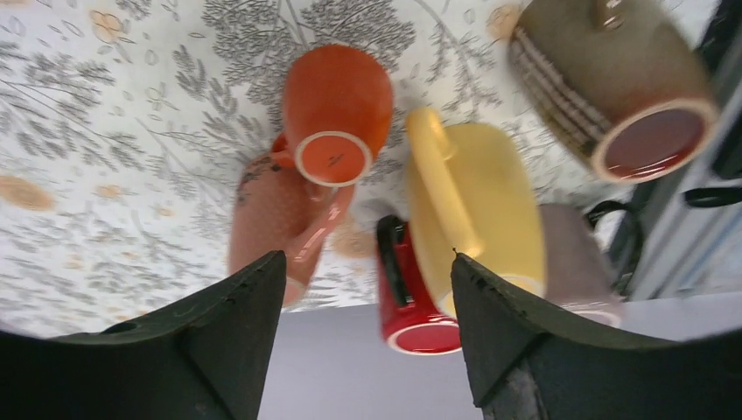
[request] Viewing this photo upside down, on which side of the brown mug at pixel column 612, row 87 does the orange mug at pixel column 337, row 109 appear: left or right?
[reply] right
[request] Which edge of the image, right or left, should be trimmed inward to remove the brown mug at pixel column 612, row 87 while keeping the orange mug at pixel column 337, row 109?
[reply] right
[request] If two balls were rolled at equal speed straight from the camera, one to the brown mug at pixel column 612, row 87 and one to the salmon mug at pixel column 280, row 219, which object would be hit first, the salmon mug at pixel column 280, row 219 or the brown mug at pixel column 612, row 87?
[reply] the brown mug
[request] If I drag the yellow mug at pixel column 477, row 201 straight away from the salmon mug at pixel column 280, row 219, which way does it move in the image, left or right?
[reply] right
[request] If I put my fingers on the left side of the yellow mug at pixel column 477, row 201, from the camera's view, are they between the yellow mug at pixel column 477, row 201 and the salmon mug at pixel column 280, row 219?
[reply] yes
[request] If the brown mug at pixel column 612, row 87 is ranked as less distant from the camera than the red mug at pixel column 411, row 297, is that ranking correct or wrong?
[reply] correct
